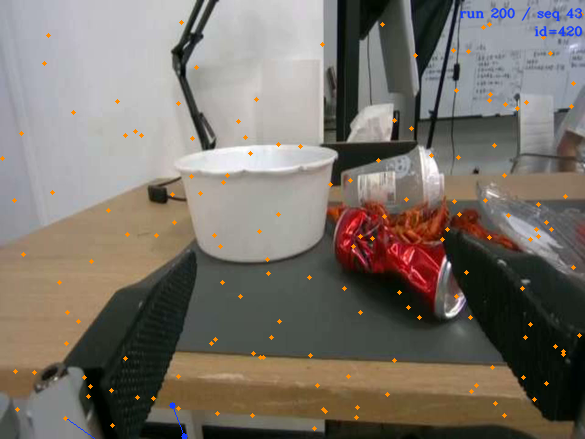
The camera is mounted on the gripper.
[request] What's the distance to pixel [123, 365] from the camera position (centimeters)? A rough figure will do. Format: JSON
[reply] {"estimate_cm": 7}
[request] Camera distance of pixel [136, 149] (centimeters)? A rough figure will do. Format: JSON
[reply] {"estimate_cm": 86}
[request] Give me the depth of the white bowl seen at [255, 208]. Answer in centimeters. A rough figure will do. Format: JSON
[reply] {"estimate_cm": 34}
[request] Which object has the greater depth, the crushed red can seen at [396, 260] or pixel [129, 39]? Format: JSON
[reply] {"estimate": "pixel [129, 39]"}
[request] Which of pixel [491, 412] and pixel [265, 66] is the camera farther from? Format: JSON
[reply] {"estimate": "pixel [265, 66]"}
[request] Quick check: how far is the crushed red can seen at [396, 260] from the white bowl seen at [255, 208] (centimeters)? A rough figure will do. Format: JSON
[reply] {"estimate_cm": 16}
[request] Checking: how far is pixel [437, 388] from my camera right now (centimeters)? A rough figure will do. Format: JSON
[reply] {"estimate_cm": 19}
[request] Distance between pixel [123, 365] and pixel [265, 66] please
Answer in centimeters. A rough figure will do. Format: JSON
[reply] {"estimate_cm": 75}
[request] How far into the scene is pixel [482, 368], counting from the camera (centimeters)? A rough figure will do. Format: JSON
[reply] {"estimate_cm": 20}
